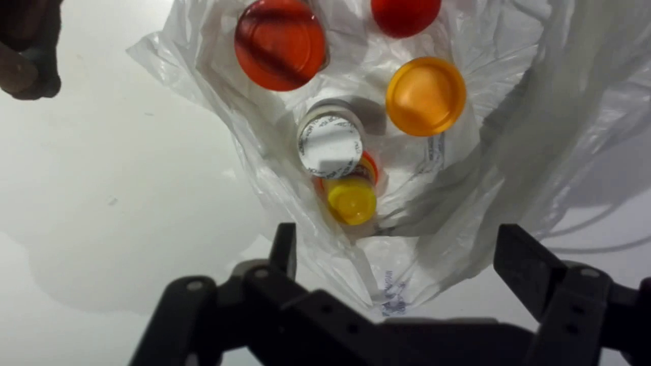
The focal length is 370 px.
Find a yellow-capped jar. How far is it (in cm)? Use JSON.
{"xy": [351, 202], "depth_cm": 28.0}
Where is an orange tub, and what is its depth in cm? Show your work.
Location: (426, 96)
Edge pixels: (385, 96), (466, 96)
Size in the image = 466 − 385 = 81 px
True size ≈ 5.1 cm
Distance from the camera = focal length × true size / size in the image = 370 × 5.1 / 81 = 23.3 cm
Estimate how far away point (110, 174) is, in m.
0.332
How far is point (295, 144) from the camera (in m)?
0.297
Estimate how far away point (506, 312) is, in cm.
42.3
